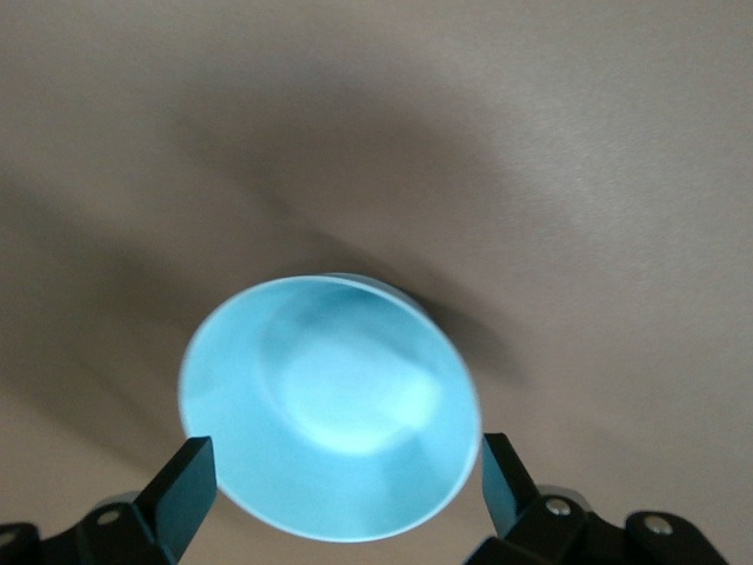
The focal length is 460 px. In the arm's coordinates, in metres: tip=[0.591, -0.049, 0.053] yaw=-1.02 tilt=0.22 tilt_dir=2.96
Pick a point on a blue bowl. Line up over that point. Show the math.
Blue bowl: pixel (331, 394)
Spot straight below the gripper: (370, 384)
Gap right in the image ≈ -0.020 m
Gap up in the image ≈ -0.008 m
Image right, in the arm's axes = (cos(yaw), sin(yaw)) = (cos(-1.02), sin(-1.02)) = (0.523, -0.852)
Image up, in the arm's axes = (-sin(yaw), cos(yaw)) = (0.852, 0.523)
Move = gap right × image right + gap up × image up = -0.020 × (0.523, -0.852) + (-0.008) × (0.852, 0.523) = (-0.017, 0.013) m
Target = tip + move = (0.591, -0.049) + (-0.017, 0.013) = (0.574, -0.036) m
Length of the move = √((-0.017)² + 0.013²) = 0.021 m
Lined up before moving (within 0.02 m)? 0.021 ≥ 0.02, so no
